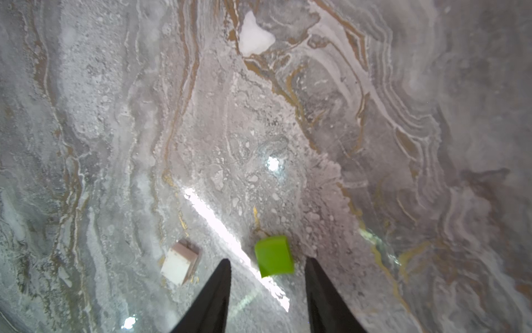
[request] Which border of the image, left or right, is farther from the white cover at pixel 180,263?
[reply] Right
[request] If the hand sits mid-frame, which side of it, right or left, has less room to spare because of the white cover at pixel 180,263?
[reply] Left
